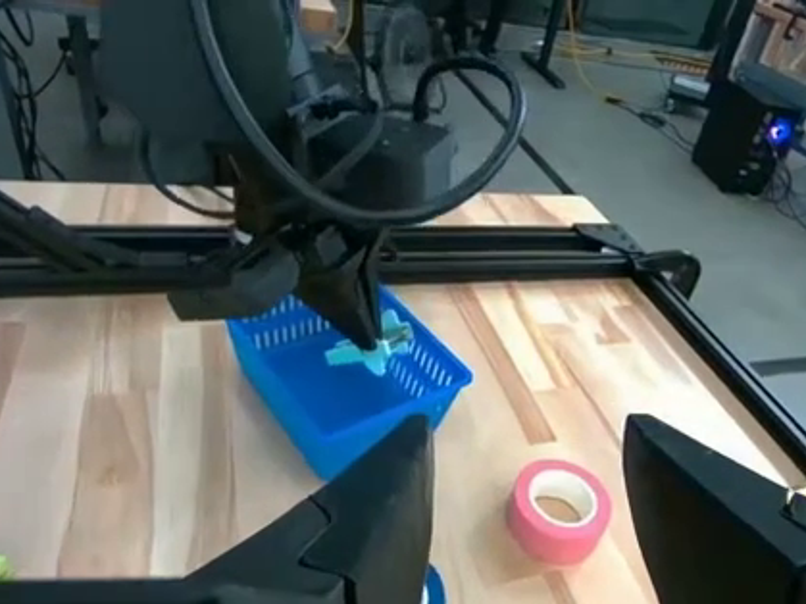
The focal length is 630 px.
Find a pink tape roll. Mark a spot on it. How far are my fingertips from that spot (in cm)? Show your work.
Where the fingertips would meet: at (544, 450), depth ≈ 10.9 cm
Pink tape roll: at (556, 539), depth ≈ 36.3 cm
Forward = object depth - fingertip depth = 36.3 - 10.9 = 25.4 cm
Right of the fingertips ≈ 3.2 cm
Down from the fingertips ≈ 9.5 cm
Total distance = √(forward² + right² + down²) = √(25.4² + 3.2² + 9.5²) = 27.3 cm
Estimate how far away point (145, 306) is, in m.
0.48
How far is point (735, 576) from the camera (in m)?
0.07
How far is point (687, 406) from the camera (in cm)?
51.5
